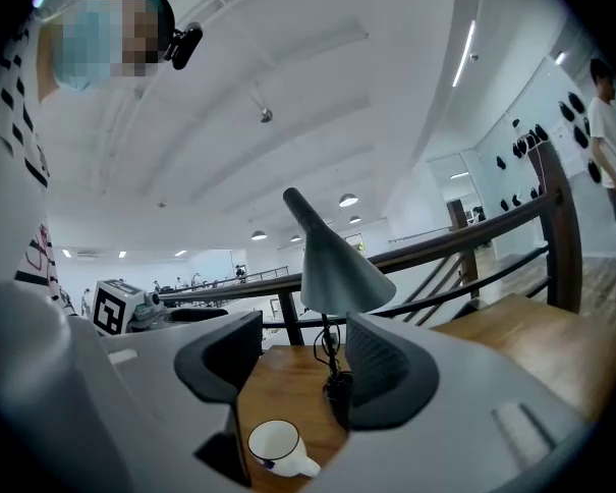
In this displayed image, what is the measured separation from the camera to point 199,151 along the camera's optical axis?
8.002ft

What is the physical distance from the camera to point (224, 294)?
81.8 cm

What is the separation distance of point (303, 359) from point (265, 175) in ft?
14.261

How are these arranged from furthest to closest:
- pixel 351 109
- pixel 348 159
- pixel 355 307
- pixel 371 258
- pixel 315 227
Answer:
pixel 348 159, pixel 351 109, pixel 371 258, pixel 315 227, pixel 355 307

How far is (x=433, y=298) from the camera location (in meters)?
0.522

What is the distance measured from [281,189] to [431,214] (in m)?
4.193

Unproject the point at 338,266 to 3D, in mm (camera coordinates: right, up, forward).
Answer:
(45, -29, 223)

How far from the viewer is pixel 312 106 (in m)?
2.264

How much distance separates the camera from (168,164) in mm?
2359

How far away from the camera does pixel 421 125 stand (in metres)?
1.337

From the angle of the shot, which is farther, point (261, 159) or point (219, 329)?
point (261, 159)

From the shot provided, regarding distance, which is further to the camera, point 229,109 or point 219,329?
point 229,109

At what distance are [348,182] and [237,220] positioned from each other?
14.943 feet

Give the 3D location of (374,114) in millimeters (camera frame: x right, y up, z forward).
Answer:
(1490, 2880, 2589)

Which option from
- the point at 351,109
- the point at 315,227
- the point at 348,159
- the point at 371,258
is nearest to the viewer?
the point at 315,227

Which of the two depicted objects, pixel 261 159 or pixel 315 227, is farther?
pixel 261 159

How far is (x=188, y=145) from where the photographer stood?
219.0 centimetres

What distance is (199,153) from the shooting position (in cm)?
248.2

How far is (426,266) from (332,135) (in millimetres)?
3315

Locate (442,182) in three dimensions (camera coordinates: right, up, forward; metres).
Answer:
(2.822, 1.288, 2.485)

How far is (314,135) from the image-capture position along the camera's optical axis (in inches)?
118.36

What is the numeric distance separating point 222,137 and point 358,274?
11.480ft

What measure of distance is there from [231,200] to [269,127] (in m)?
2.862
